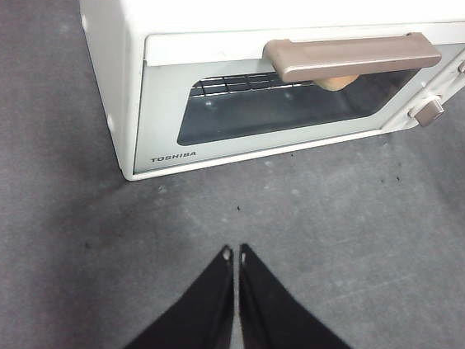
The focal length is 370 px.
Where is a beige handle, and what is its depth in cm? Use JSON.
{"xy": [298, 62], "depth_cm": 22.3}
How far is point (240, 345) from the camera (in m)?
0.323
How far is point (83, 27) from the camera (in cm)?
40.0
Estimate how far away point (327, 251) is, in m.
0.390
